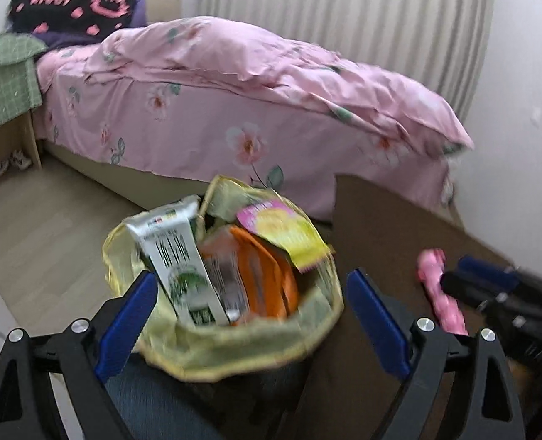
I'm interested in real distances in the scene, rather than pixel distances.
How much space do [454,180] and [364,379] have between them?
2.08 metres

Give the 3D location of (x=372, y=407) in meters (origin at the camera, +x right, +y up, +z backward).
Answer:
(0.086, -0.153, -0.154)

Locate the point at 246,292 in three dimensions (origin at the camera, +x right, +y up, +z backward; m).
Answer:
(-0.028, -0.087, -0.297)

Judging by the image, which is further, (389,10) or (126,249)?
(389,10)

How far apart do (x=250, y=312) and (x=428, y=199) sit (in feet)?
1.57

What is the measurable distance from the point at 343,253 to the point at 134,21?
6.802ft

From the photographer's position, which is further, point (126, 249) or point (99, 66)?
point (99, 66)

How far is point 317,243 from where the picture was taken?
0.28 meters

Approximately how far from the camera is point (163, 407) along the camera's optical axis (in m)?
0.16

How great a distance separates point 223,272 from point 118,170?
793 mm

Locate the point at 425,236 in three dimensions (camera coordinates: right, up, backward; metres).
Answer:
(0.256, -0.030, -0.368)

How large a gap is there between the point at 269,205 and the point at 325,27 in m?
2.21

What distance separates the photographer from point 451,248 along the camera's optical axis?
368 mm

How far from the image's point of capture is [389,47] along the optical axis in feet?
5.34

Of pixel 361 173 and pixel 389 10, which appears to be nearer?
pixel 361 173

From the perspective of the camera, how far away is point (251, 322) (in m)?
0.21

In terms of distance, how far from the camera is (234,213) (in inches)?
13.16

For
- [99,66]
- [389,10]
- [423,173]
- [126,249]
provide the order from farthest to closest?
[389,10] > [99,66] > [423,173] > [126,249]

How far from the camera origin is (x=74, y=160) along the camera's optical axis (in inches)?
37.59

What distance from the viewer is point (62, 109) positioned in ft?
2.61

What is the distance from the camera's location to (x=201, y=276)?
0.27 m

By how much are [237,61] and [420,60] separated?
6.672 ft

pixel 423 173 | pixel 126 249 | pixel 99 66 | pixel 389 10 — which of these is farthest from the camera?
pixel 389 10
